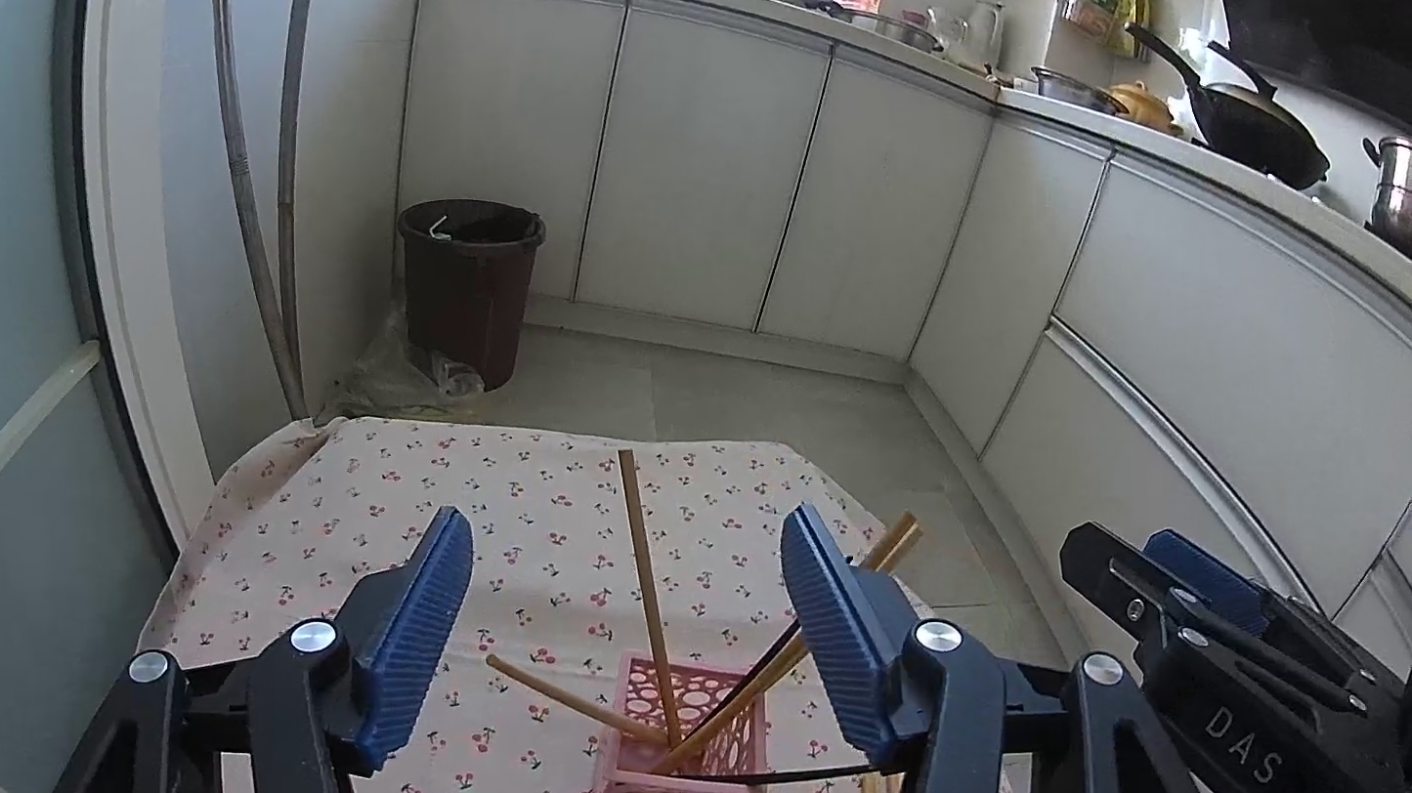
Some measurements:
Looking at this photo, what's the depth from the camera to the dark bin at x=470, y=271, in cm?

92.6 cm

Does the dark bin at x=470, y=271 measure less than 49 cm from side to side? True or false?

True

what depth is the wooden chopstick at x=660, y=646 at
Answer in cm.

28.0 cm

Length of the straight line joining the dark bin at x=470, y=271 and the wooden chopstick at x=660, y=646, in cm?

75.9 cm

